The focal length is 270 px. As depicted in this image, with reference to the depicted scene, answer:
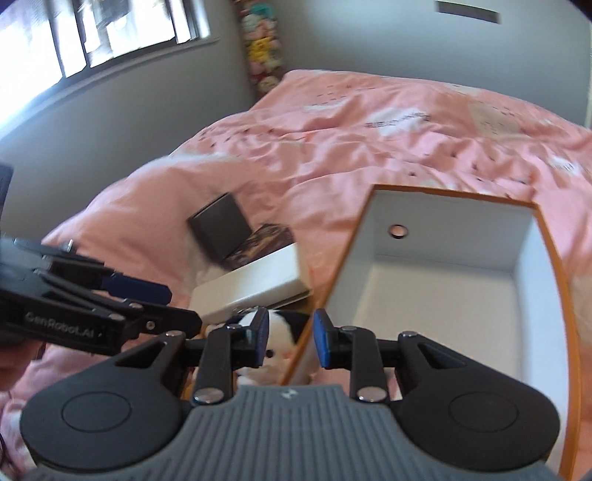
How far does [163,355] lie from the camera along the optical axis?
2.86 inches

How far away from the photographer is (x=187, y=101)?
150.3 cm

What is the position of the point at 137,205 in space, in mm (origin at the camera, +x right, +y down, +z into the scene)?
(-212, -60, 339)

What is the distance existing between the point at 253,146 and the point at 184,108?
1.294m

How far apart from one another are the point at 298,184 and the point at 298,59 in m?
1.894

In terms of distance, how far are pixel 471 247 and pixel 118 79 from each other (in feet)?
5.400

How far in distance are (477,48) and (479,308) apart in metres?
1.897

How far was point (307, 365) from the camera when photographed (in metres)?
0.190

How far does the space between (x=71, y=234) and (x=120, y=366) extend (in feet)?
1.079

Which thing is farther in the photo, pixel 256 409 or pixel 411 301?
pixel 411 301

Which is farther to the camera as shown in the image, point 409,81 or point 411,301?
point 409,81

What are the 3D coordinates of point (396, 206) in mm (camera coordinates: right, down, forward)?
(130, -52, 324)

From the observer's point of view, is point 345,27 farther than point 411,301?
Yes

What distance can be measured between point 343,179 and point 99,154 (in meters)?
1.320

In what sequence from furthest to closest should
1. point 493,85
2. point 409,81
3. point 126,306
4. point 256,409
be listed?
point 493,85, point 409,81, point 126,306, point 256,409

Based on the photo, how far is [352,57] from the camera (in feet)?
5.310

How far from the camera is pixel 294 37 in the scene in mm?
1657

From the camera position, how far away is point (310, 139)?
2.072ft

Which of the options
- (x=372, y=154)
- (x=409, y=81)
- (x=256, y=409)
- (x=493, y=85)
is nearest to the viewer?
(x=256, y=409)

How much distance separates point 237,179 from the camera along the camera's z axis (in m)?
0.461

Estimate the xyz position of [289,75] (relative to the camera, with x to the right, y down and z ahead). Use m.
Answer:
(-0.008, -0.778, 1.073)

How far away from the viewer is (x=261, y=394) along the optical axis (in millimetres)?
55

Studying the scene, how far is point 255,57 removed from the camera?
1.715 meters
